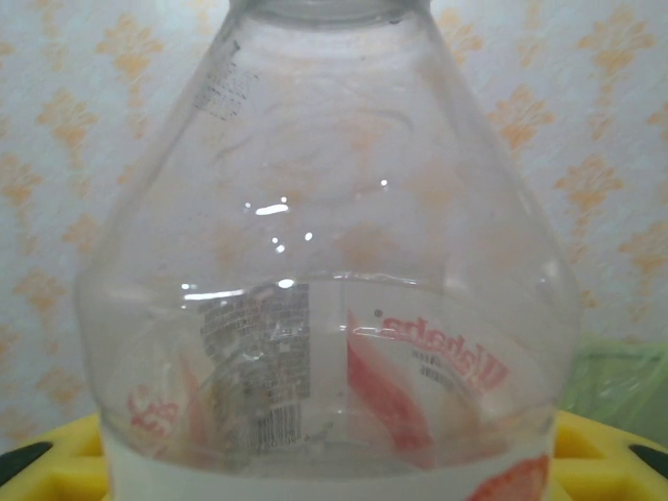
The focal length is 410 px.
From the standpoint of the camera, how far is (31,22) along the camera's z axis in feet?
1.211

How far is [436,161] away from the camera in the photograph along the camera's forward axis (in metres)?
0.371

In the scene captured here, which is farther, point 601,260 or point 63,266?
point 63,266

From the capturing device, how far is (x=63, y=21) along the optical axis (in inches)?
14.47

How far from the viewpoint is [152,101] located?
0.383 m

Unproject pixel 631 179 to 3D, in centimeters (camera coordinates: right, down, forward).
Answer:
(27.4, -6.3, 37.6)

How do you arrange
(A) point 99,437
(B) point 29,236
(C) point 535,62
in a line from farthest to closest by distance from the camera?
(B) point 29,236 > (C) point 535,62 > (A) point 99,437

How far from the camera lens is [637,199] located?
0.382 m

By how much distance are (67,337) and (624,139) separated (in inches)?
24.21

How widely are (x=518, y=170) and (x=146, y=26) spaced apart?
36.5cm

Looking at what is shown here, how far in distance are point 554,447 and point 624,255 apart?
409 mm

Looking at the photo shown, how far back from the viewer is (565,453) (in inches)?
2.74

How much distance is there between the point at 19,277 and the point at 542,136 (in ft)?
1.841

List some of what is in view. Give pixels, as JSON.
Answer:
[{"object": "bottle", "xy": [335, 261]}]

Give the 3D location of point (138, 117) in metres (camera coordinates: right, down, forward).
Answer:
(-0.192, -0.124, 0.388)

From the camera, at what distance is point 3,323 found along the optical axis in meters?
0.465

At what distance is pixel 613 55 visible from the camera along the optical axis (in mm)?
347

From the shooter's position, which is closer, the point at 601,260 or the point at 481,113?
the point at 481,113
